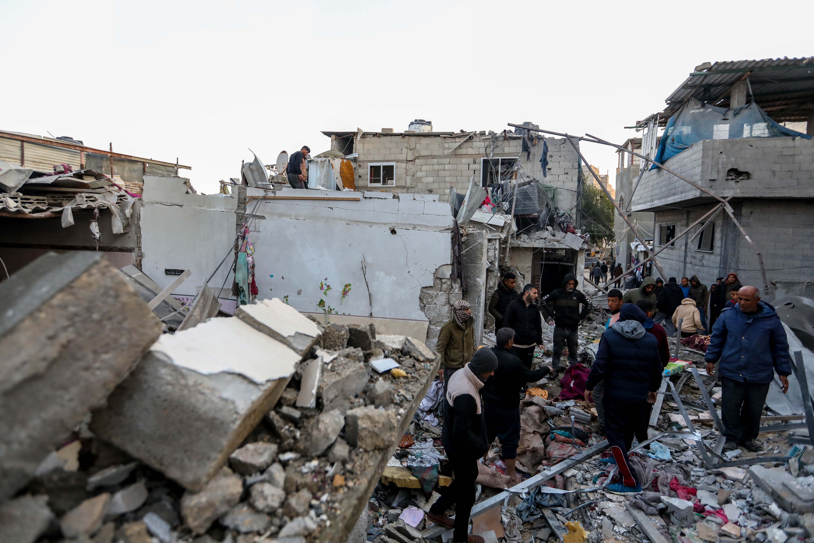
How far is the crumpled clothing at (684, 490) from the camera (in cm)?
375.0
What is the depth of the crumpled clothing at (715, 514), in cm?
343.0
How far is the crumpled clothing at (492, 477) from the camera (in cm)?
408.6
